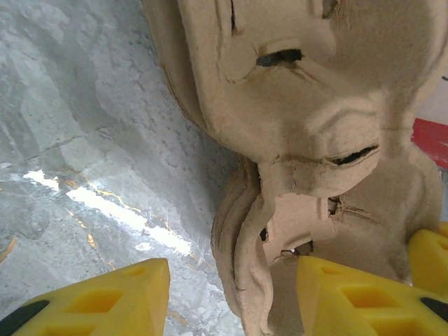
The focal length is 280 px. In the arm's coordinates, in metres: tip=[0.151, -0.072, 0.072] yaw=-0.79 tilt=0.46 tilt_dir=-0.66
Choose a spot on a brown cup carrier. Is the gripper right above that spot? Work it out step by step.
Brown cup carrier: pixel (309, 87)
Going straight down, the gripper lands at: (213, 245)
Error right in the picture ≈ 0.041 m
Error up in the picture ≈ 0.057 m
Picture right, in the arm's axes = (cos(yaw), sin(yaw)) = (cos(-0.79), sin(-0.79)) = (0.704, -0.710)
Picture up, in the arm's axes = (-sin(yaw), cos(yaw)) = (0.710, 0.704)
Move = error right × picture right + error up × picture up = 0.041 × (0.704, -0.710) + 0.057 × (0.710, 0.704) = (0.069, 0.011) m
Goal = tip + move = (0.151, -0.072) + (0.069, 0.011) = (0.220, -0.061) m
Distance to move = √(0.069² + 0.011²) = 0.070 m
Lined up (within 0.02 m)? 0.070 ≥ 0.02, so no
